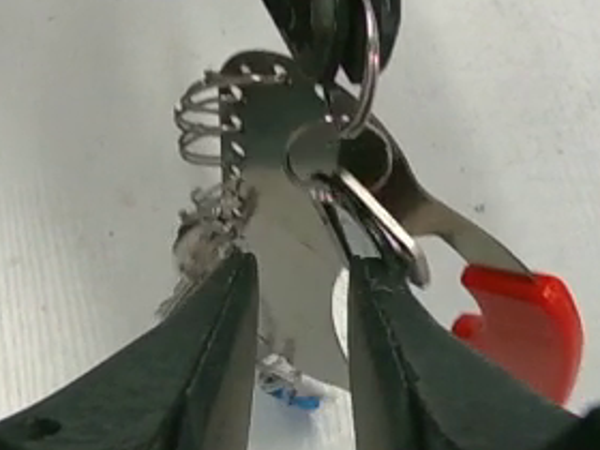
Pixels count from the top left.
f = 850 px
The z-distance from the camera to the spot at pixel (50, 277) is 35.9 centimeters.
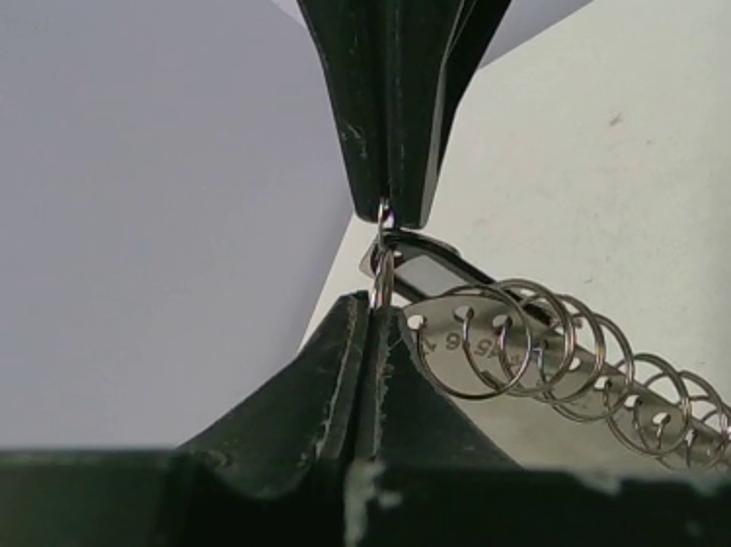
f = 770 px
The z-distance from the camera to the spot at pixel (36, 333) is 67.6 centimeters.
